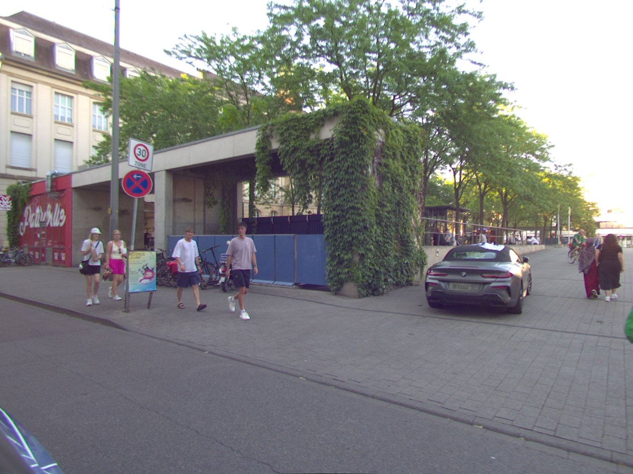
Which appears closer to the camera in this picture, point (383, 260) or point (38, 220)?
point (383, 260)

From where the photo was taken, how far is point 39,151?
3836cm

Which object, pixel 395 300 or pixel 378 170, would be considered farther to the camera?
pixel 378 170

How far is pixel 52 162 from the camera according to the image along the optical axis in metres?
39.2

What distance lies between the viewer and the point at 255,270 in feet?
26.3

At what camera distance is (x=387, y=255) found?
37.2ft

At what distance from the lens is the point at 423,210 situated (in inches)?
523

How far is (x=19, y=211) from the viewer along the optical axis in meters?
27.2

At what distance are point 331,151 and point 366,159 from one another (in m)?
0.98

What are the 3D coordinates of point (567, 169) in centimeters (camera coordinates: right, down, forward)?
(2579, -674, 3959)

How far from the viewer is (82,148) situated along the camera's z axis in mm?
41182

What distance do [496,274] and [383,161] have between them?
4816 millimetres

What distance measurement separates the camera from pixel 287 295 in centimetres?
1056

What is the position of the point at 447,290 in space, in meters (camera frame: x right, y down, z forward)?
(2.59, 1.02, 7.71)

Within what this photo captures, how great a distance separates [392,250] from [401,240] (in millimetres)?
893

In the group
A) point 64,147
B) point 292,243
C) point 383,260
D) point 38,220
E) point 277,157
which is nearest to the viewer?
point 383,260

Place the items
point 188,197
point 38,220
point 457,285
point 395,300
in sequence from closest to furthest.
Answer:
point 457,285
point 395,300
point 188,197
point 38,220

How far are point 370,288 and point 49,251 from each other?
2161cm

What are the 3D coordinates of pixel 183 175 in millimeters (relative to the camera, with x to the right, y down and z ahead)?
(-5283, -2402, 15954)

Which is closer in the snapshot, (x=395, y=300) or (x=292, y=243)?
(x=395, y=300)

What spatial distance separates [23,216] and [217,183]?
19.2m

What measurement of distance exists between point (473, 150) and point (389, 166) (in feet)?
21.3

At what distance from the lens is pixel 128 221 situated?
79.0 feet
